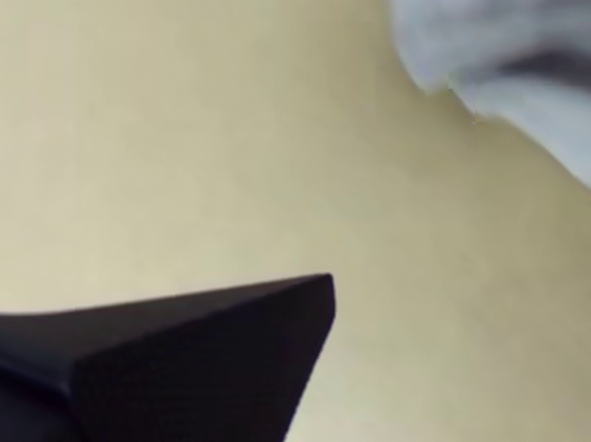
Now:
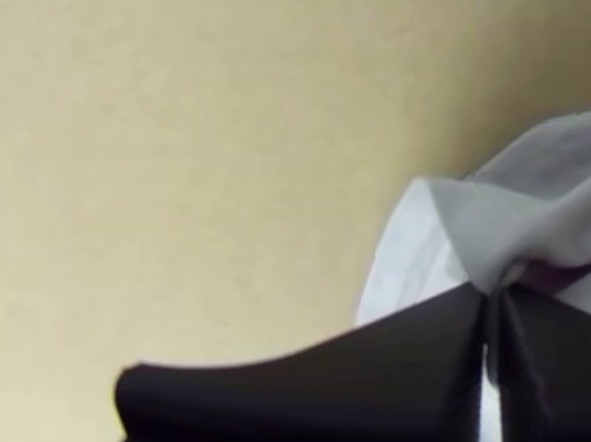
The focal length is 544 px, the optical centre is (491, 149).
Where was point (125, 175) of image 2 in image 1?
[51, 33]
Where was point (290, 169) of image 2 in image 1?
out of view
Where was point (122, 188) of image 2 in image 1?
[48, 45]
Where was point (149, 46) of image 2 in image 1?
out of view
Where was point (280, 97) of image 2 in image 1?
out of view
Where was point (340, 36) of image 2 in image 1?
out of view
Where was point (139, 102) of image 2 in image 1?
out of view
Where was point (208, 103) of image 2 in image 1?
out of view
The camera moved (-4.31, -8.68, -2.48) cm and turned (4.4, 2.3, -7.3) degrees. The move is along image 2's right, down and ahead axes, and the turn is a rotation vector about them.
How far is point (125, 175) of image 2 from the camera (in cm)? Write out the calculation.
Same point in image 1: (51, 33)
Lens distortion: too large to triangulate
Estimated depth ≈ 22.7 cm
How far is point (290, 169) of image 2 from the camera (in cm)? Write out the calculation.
Same point in image 1: out of view, so can't triangulate
Estimated depth ≈ 23.7 cm
